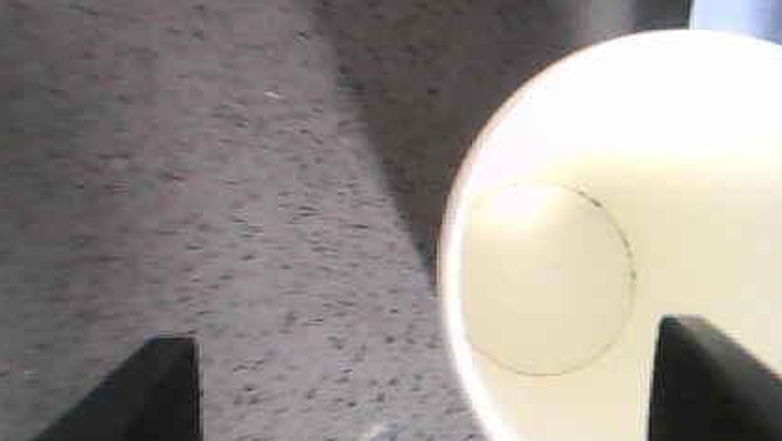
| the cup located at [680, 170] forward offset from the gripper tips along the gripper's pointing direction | 0.096 m |
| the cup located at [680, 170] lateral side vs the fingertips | Right |
